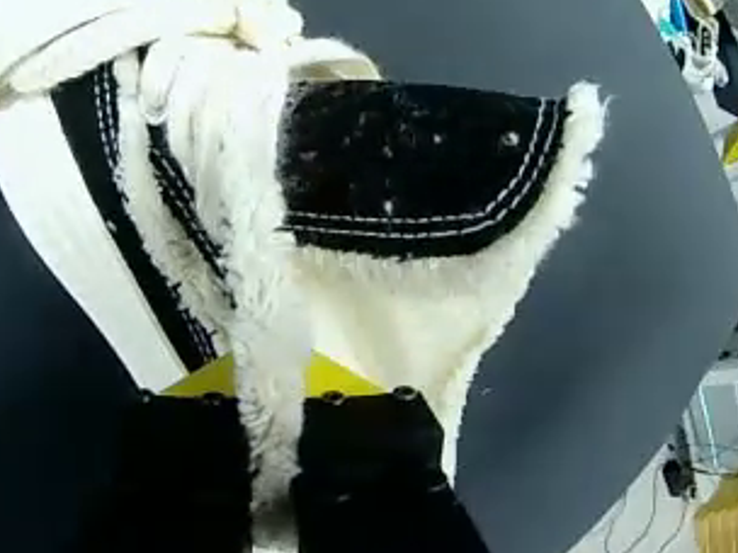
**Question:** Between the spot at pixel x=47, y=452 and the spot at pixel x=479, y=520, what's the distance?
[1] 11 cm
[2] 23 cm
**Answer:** [2] 23 cm

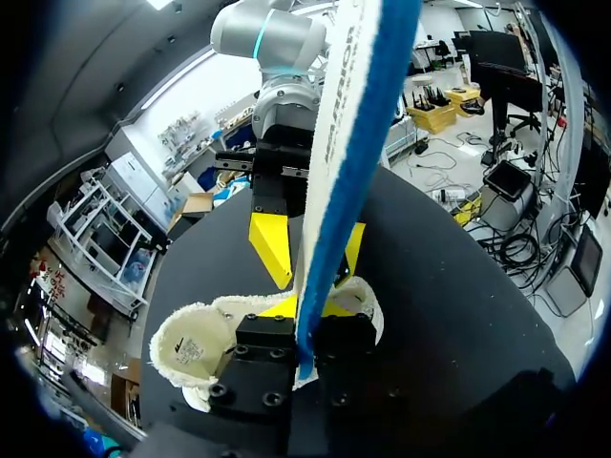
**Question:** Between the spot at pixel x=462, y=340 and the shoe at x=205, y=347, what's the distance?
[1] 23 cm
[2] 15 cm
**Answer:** [1] 23 cm

